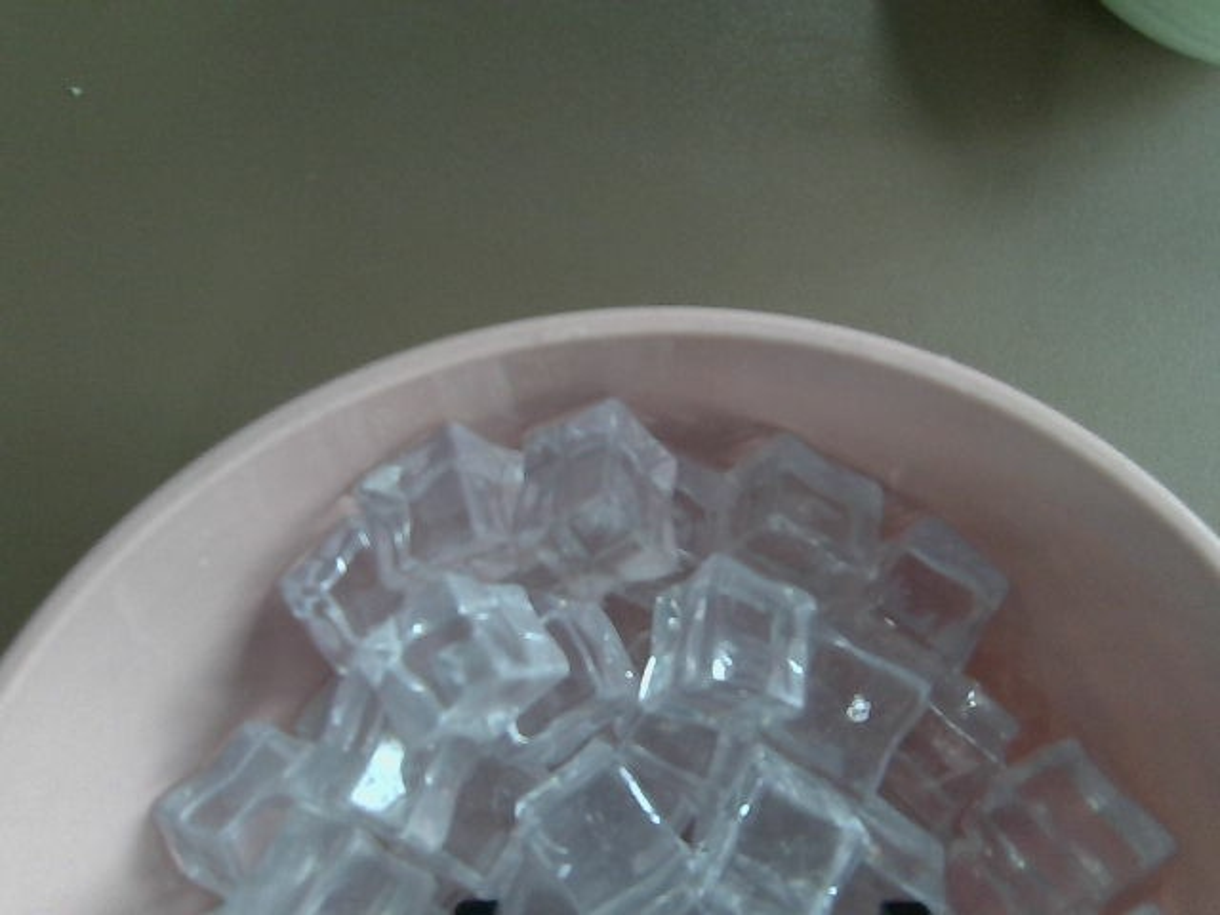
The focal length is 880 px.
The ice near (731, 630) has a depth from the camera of 5.9 in.
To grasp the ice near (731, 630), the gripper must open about 1.0 in.
